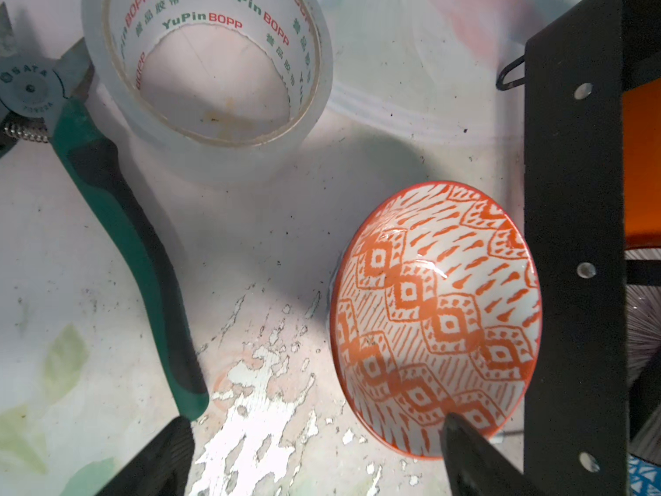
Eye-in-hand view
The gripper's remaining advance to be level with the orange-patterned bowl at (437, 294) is 92 millimeters.
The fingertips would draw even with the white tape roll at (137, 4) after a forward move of 95 millimeters.
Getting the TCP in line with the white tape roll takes 72 millimeters to the left and 121 millimeters up.
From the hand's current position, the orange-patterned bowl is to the right.
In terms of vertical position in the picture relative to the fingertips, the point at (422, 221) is further up.
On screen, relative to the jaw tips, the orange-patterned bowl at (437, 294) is higher.
